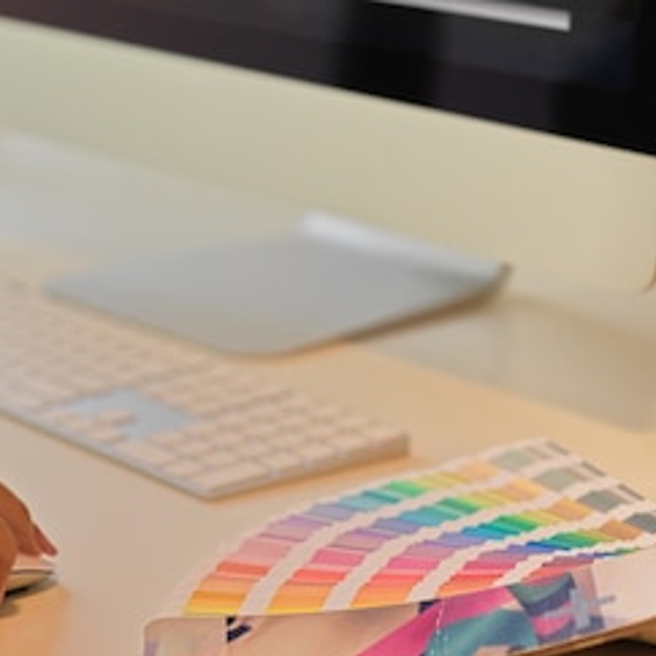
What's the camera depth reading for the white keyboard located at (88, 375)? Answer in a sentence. The camera depth at the white keyboard located at (88, 375) is 1.78 m.
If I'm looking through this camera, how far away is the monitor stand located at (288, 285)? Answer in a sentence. From the lens, the monitor stand located at (288, 285) is about 1.95 m away.
